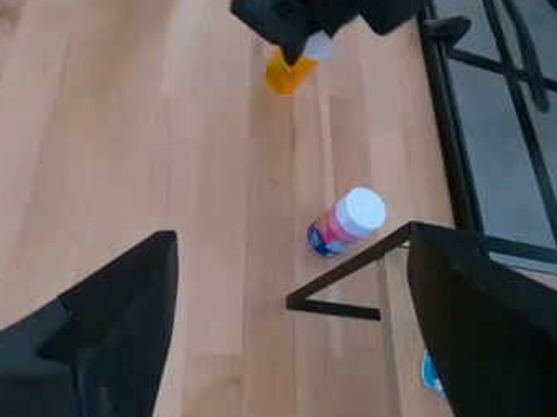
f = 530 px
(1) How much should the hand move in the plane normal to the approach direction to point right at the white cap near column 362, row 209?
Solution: Move the gripper 9.3 cm to the right and 13.2 cm down.
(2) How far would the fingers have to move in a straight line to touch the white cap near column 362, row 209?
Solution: Around 34.6 cm, I'd say.
